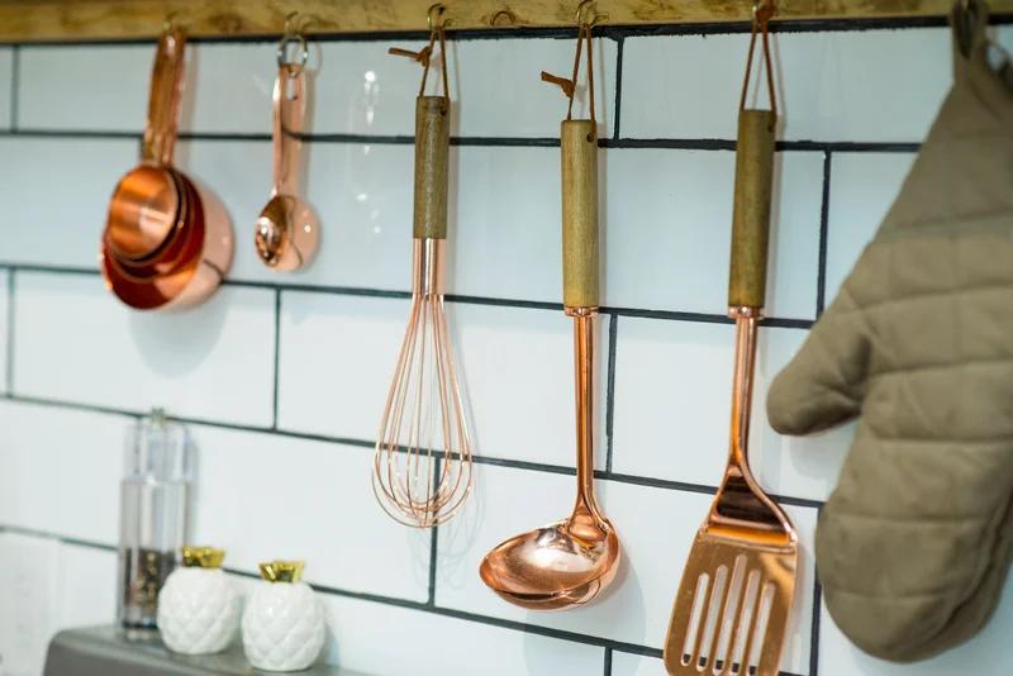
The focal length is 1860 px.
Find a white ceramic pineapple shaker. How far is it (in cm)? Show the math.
Location: (199, 604)
Edge pixels: (195, 653), (203, 547)
Size in the image = sqrt((203 - 195)^2 + (653 - 547)^2) = 106 px
Actual size: about 7.0 cm
Distance = focal length * actual size / size in the image = 1860 * 7.0 / 106 = 122.8 cm
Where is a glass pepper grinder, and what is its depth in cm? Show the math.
Location: (151, 515)
Edge pixels: (133, 629), (163, 412)
Size in the image = sqrt((163 - 133)^2 + (629 - 412)^2) = 219 px
Actual size: about 15.1 cm
Distance = focal length * actual size / size in the image = 1860 * 15.1 / 219 = 128.2 cm
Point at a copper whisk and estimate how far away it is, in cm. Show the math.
Location: (426, 351)
Edge pixels: (422, 525), (441, 24)
Size in the image = sqrt((441 - 422)^2 + (525 - 24)^2) = 501 px
Actual size: about 31.9 cm
Distance = focal length * actual size / size in the image = 1860 * 31.9 / 501 = 118.4 cm
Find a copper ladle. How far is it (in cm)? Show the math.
Location: (585, 531)
Edge pixels: (555, 607), (589, 120)
Size in the image = sqrt((589 - 555)^2 + (607 - 120)^2) = 488 px
Actual size: about 29.0 cm
Distance = focal length * actual size / size in the image = 1860 * 29.0 / 488 = 110.5 cm
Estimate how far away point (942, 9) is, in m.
1.020
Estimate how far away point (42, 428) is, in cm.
136.1
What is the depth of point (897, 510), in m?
0.991
